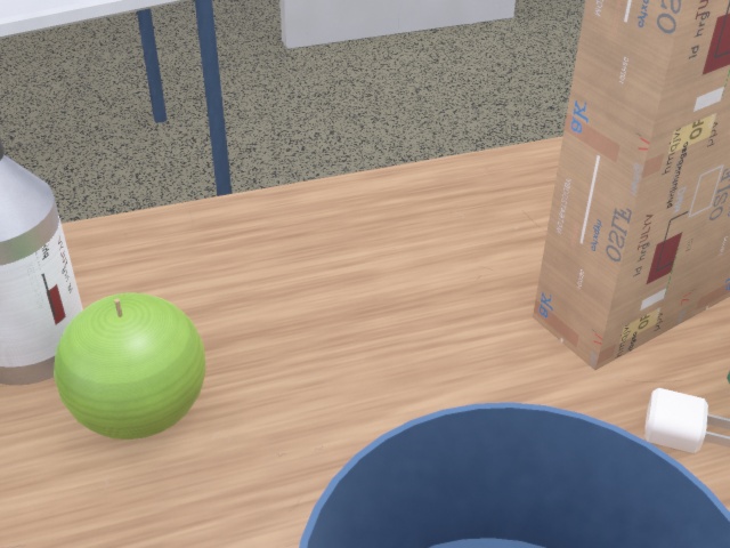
Find the depth of the charger seen at column 682, row 421. Round it. Answer: 0.49 m
For this image, is the camera closer to pixel column 491, row 27 or not, when compared with pixel column 704, row 176? Yes or no? Answer: no
What's farther from the viewpoint: pixel column 666, row 296 or pixel column 418, row 158? Answer: pixel column 418, row 158
Range to pixel column 115, row 299? Round it. Answer: 0.46 m
